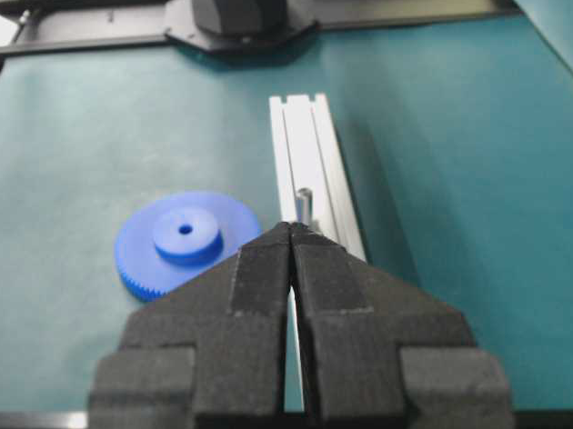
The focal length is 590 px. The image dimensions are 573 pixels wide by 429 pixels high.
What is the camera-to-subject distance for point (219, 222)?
0.50 meters

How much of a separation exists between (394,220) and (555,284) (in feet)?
0.45

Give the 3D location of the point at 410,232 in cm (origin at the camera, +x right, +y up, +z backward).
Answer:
(10.5, -1.5, -49.9)

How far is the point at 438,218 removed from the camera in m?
0.51

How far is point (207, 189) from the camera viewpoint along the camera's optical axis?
555 mm

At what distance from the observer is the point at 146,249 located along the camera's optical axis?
1.561 ft

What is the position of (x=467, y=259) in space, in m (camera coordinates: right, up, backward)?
(0.144, -0.036, -0.473)

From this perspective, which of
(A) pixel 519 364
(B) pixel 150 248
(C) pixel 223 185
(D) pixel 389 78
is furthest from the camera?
(D) pixel 389 78

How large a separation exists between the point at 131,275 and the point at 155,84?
322 millimetres

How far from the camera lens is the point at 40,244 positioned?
51.2cm

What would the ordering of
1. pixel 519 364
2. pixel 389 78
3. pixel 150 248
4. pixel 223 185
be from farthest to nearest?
pixel 389 78
pixel 223 185
pixel 150 248
pixel 519 364

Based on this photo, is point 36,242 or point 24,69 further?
point 24,69

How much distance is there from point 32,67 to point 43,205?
0.29 m

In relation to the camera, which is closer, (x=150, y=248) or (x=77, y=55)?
(x=150, y=248)

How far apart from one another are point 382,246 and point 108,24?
0.56 m

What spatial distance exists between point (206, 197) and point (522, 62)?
0.42 meters

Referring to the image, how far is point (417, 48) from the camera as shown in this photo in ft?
2.41

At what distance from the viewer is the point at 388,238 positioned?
0.49 metres

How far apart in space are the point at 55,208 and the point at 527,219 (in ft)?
1.38

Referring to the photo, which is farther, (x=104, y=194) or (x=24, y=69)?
(x=24, y=69)

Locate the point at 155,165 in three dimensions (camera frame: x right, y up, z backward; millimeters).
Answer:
(-129, 48, -586)

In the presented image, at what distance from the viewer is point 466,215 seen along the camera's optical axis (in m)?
0.51

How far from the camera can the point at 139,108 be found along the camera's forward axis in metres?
0.67
